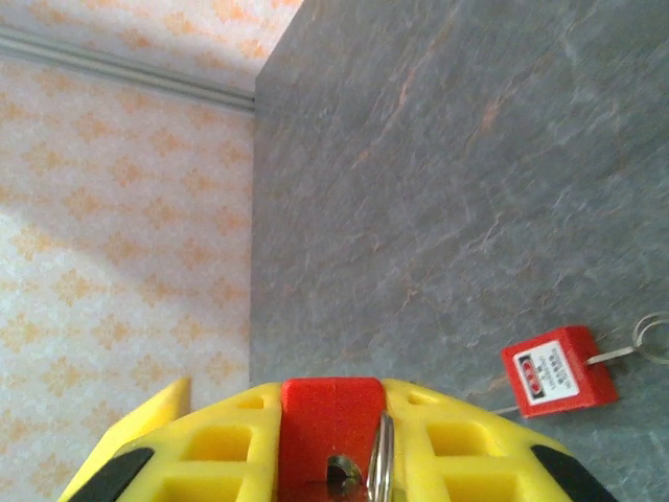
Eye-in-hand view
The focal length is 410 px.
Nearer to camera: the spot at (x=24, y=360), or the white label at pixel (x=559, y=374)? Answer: the white label at pixel (x=559, y=374)
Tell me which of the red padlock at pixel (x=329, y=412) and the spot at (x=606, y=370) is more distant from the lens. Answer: the spot at (x=606, y=370)
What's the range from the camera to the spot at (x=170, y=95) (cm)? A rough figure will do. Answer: 80 centimeters
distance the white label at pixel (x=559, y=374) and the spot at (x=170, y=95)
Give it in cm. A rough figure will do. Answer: 82 centimeters
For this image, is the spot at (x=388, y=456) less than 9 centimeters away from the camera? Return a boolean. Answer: true
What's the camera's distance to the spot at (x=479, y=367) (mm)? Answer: 277 millimeters
